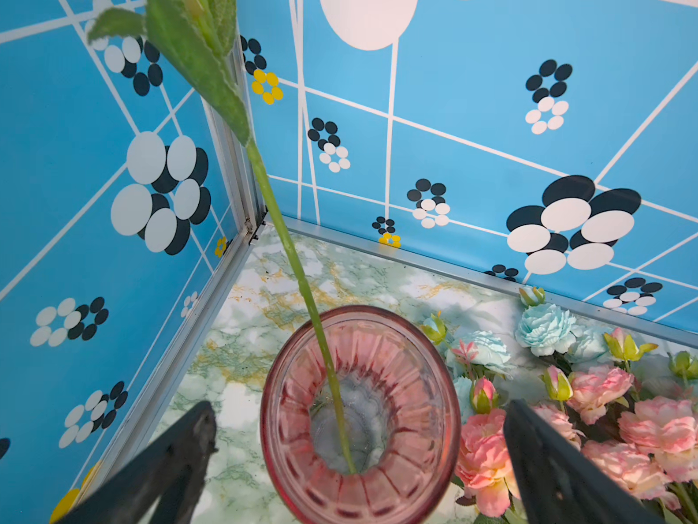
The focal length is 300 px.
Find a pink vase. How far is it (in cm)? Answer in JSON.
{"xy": [388, 362], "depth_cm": 18.7}
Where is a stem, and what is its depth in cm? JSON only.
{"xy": [679, 489], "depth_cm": 27.4}
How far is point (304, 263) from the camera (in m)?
0.45
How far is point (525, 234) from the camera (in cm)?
43.7
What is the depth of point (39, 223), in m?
0.20
